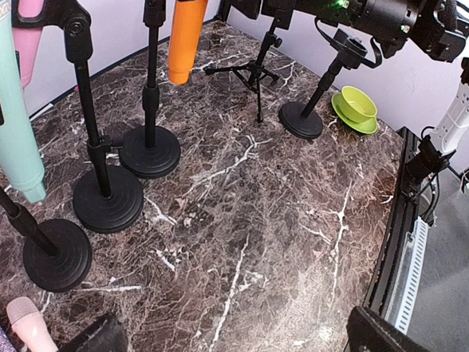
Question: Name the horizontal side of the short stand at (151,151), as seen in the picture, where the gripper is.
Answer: right

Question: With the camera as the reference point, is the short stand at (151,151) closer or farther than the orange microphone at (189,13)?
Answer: farther

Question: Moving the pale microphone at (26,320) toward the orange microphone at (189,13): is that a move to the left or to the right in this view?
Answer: right

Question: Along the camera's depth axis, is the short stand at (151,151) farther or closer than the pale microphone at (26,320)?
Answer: farther

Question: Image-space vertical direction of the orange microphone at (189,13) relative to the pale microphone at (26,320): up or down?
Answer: up

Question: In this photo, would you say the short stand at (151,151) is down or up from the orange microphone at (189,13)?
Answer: down

